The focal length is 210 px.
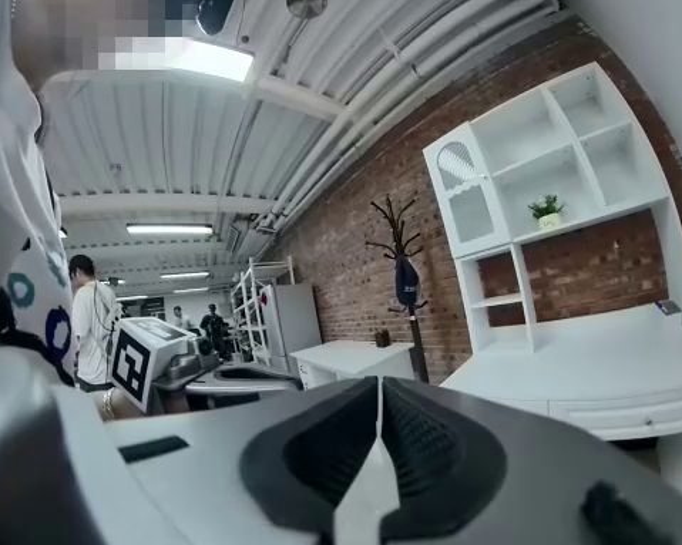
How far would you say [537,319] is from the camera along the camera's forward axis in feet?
2.858

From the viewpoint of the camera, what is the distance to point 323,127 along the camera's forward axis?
2.049m

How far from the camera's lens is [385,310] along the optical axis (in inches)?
73.68

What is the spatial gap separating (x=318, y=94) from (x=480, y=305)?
81.94 inches

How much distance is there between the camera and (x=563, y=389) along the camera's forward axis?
1.303ft

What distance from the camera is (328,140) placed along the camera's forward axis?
1.727 metres

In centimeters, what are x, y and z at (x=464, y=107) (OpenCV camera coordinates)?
(81.7, -116.6, 111.0)

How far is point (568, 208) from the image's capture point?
662 millimetres

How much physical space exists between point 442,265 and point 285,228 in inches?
117.23

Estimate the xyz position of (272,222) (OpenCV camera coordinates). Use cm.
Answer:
(-107.8, -77.0, 331.7)

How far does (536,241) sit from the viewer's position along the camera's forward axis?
2.826 ft

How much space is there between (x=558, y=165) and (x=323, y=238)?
2387 mm

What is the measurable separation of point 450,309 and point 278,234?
135.76 inches

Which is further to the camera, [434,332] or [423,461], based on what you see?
[434,332]

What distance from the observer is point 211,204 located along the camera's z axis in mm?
2872

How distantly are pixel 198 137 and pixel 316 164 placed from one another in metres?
1.279

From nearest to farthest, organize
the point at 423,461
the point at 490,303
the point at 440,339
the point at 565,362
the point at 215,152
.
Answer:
the point at 423,461 < the point at 565,362 < the point at 490,303 < the point at 440,339 < the point at 215,152

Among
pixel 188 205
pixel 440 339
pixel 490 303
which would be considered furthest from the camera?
pixel 188 205

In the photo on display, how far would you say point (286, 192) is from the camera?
2494mm

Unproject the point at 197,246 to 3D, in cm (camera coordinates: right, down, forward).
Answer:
(-302.6, -51.8, 420.6)

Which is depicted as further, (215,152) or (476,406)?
(215,152)

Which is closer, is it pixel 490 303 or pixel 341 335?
pixel 490 303

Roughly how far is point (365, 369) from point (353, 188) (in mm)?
1722
